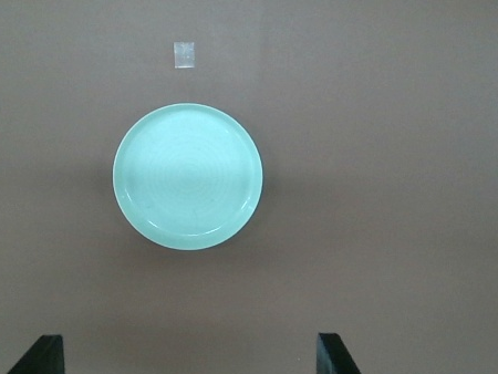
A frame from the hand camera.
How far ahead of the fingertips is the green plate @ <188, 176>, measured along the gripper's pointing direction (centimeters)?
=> 38.3 centimeters.
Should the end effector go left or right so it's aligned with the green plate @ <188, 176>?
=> Left.
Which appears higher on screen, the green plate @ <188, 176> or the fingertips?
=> The green plate @ <188, 176>.
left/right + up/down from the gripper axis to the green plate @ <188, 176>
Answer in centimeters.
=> Left: 2.8 centimeters, up: 3.6 centimeters.
